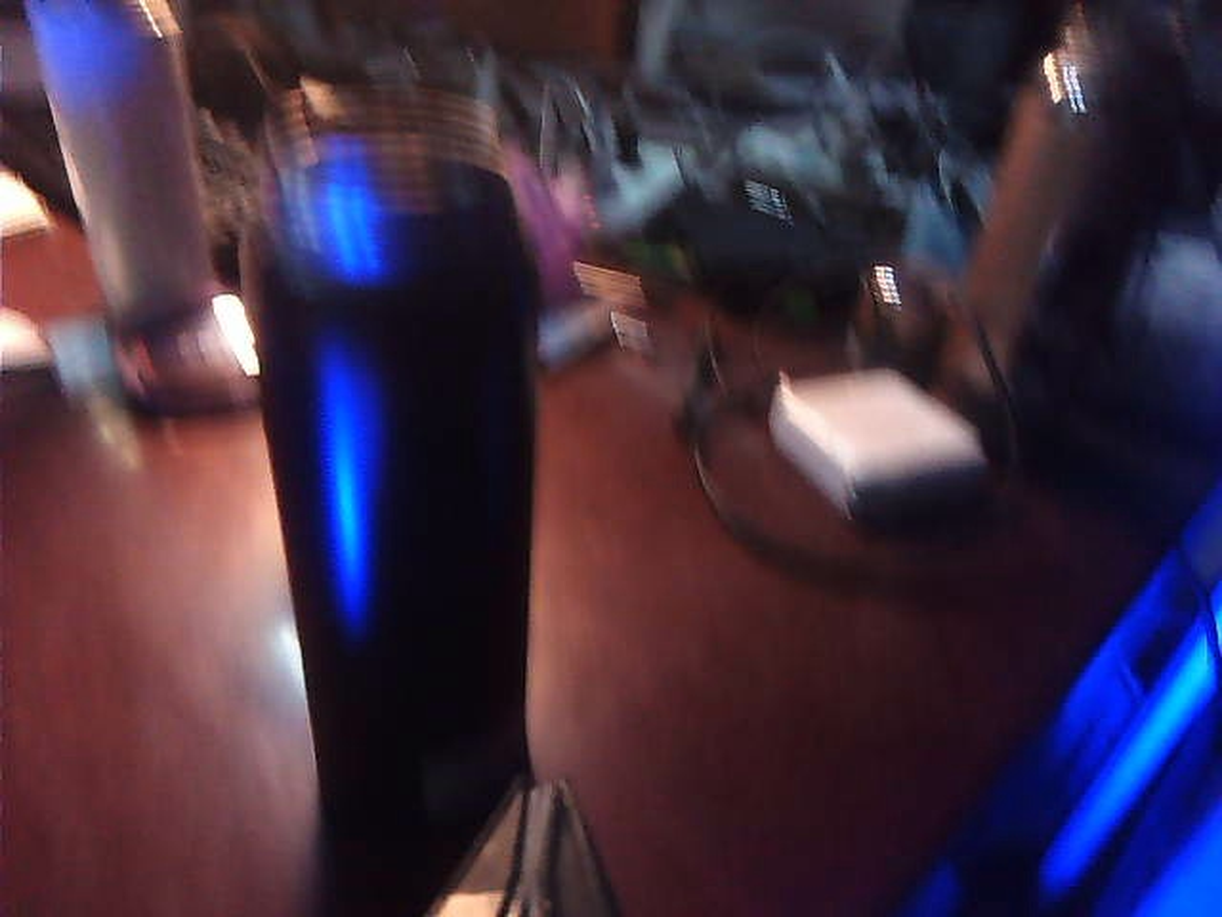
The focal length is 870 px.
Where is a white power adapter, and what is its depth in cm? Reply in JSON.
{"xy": [888, 453], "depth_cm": 41.0}
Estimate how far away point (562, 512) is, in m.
0.399
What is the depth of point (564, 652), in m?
0.324
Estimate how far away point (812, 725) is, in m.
0.303
